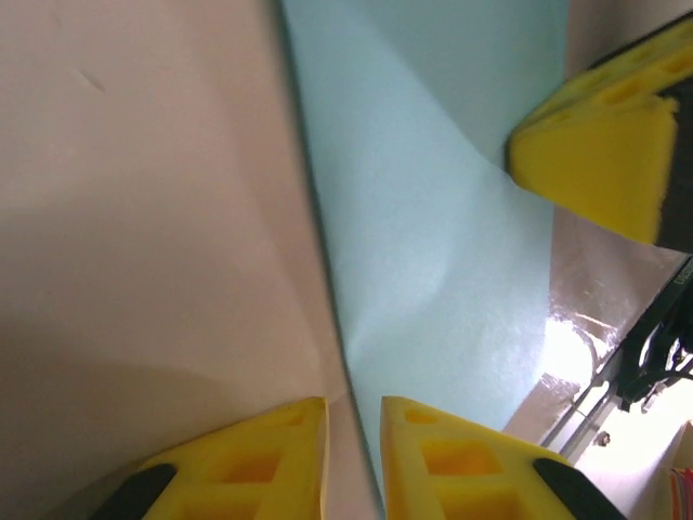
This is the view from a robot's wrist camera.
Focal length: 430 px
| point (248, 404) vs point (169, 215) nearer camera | point (169, 215) |
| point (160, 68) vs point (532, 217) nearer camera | point (160, 68) |
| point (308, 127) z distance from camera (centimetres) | 7.7 |
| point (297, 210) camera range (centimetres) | 8.1 |
